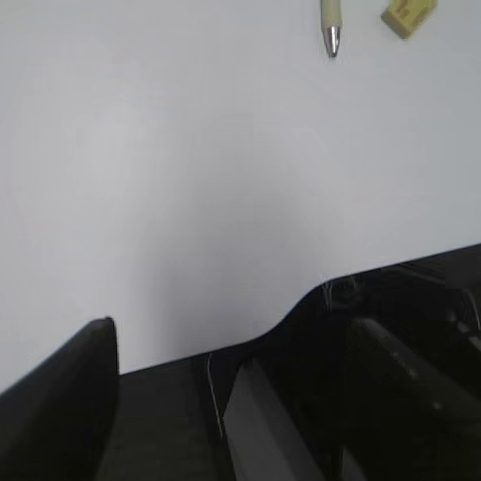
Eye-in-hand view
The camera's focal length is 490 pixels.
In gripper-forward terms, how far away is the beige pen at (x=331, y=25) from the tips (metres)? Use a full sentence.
The fingertips would draw even with the beige pen at (x=331, y=25) after a forward move of 0.216 m.
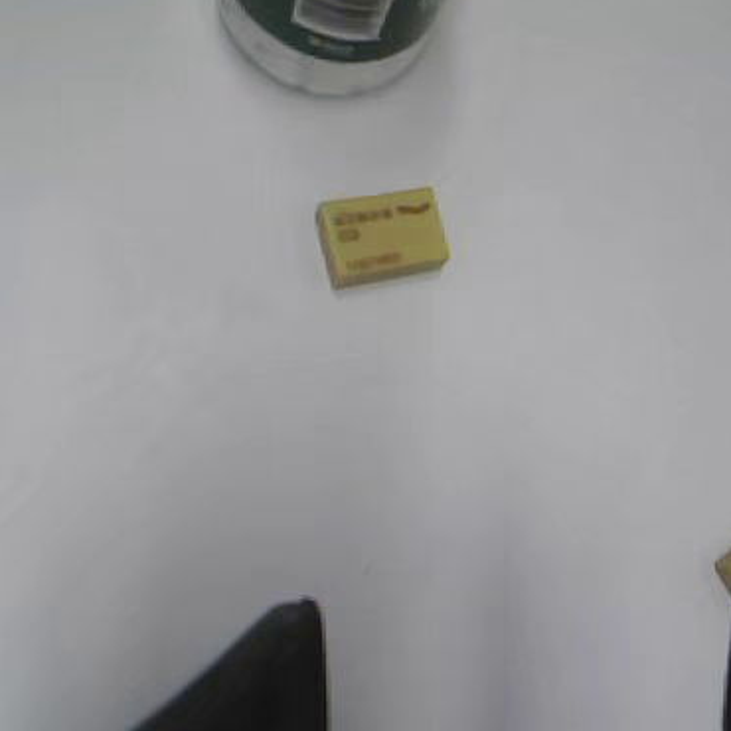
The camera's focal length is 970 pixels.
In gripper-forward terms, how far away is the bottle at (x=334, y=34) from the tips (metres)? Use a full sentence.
The fingertips would draw even with the bottle at (x=334, y=34) after a forward move of 0.140 m.
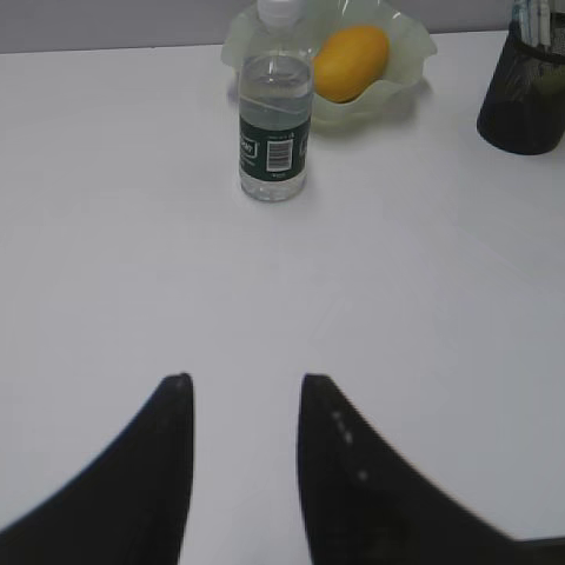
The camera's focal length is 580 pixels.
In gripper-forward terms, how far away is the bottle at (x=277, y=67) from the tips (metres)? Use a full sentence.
The fingertips would draw even with the bottle at (x=277, y=67) after a forward move of 0.342 m.
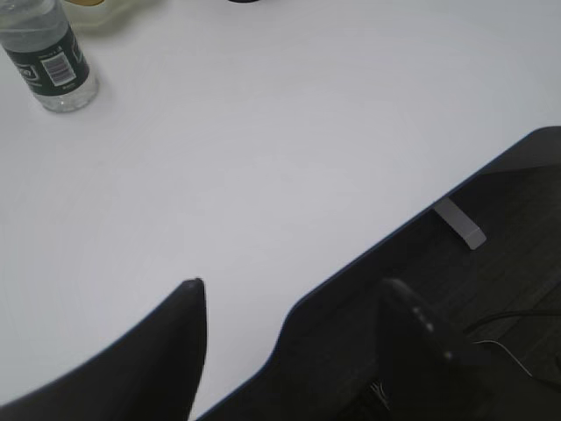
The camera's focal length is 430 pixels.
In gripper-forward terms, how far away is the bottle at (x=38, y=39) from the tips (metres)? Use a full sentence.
The fingertips would draw even with the bottle at (x=38, y=39) after a forward move of 0.266 m.
